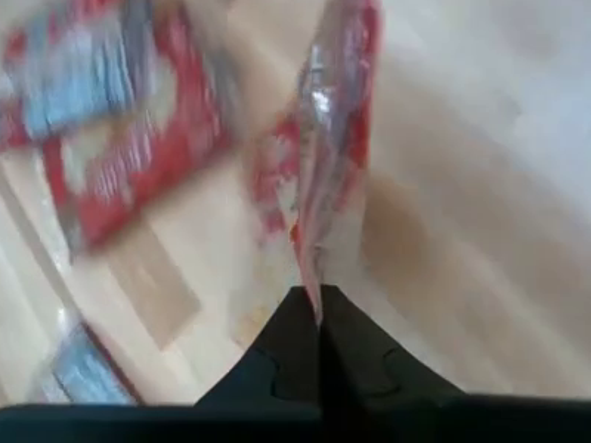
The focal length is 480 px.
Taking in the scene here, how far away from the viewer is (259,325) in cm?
27.0

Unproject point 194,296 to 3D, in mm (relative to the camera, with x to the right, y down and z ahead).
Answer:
(-65, 47, 298)

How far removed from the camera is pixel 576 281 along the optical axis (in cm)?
19.3

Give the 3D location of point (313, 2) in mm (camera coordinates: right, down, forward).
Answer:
(10, -123, 271)

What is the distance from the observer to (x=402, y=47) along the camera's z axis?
0.240m

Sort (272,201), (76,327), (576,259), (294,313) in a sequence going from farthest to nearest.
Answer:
(76,327) > (272,201) > (576,259) > (294,313)

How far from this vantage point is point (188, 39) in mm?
314

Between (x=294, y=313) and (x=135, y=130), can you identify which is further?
(x=135, y=130)

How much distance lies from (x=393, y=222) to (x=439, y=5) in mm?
105

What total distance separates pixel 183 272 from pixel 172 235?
0.027m

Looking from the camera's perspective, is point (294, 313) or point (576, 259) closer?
point (294, 313)

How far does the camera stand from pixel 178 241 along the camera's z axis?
1.012 feet

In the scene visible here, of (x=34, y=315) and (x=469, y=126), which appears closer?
(x=469, y=126)

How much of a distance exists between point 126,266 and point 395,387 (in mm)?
300

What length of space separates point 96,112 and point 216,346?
190mm

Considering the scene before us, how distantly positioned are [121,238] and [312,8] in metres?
0.199

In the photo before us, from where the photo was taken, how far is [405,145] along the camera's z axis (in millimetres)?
235

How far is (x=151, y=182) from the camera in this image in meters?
0.301

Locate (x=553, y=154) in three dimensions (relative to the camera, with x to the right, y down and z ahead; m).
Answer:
(0.103, -0.027, 0.201)

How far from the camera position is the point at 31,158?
40.3 centimetres

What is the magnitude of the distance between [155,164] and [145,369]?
5.42 inches

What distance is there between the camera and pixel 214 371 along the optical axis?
0.283m

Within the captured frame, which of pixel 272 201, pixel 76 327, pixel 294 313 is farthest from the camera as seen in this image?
pixel 76 327
